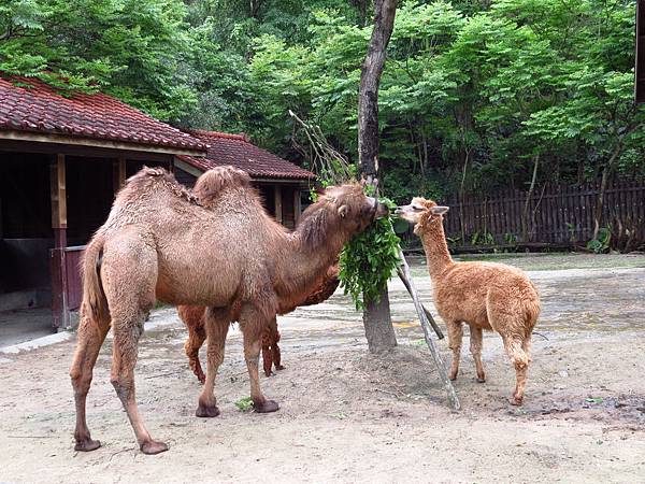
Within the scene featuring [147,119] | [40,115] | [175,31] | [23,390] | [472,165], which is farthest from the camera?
[472,165]

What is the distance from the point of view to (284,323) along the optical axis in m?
10.9

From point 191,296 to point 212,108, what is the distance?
60.2ft

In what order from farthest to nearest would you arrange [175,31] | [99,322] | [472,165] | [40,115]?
[472,165]
[175,31]
[40,115]
[99,322]

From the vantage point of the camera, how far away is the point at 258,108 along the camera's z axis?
25.1m

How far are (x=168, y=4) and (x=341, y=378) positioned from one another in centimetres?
1505

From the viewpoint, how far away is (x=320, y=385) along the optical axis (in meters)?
6.35

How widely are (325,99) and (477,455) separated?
749 inches

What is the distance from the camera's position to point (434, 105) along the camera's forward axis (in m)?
21.8

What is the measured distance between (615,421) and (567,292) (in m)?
7.37

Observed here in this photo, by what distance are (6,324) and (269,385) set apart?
7.17 metres

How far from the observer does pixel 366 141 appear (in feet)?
22.9

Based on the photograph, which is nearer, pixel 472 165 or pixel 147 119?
pixel 147 119

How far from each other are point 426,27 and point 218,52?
27.3 feet

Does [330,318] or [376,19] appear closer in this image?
[376,19]

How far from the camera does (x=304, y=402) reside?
19.6 ft

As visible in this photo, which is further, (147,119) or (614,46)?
(614,46)

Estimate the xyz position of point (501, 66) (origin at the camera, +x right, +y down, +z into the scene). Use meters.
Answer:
(5.54, -5.44, 21.00)

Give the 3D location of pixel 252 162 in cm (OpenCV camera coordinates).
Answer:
(-209, -234, 2012)

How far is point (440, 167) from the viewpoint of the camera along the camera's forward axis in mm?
25203

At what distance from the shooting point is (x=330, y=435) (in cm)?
505

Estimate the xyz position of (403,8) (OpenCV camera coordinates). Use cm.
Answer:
(275, -793, 2303)

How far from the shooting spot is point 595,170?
2159 centimetres
